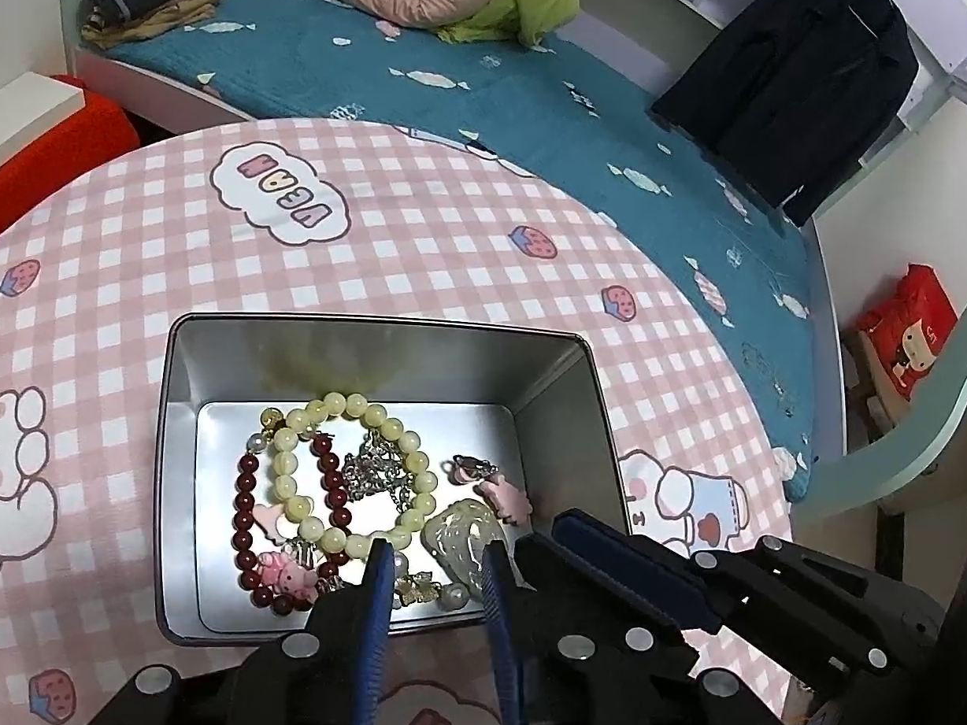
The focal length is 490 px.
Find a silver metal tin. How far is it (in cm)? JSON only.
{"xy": [513, 397], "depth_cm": 22.0}
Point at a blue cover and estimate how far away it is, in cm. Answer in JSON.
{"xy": [276, 63], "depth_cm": 70.2}
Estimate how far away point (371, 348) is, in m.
0.17
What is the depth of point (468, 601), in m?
0.19
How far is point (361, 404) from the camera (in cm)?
19.9
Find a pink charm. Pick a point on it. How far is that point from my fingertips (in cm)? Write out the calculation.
Where the fingertips would meet: pixel (435, 558), depth ~ 13.1 cm
Pink charm: pixel (508, 500), depth ~ 20.7 cm
Ahead = object depth - fingertip depth = 20.7 - 13.1 = 7.6 cm
Right of the fingertips ~ 3.1 cm
Down from the fingertips ~ -0.6 cm
Distance = sqrt(ahead**2 + right**2 + down**2) = sqrt(7.6**2 + 3.1**2 + (-0.6)**2) = 8.2 cm
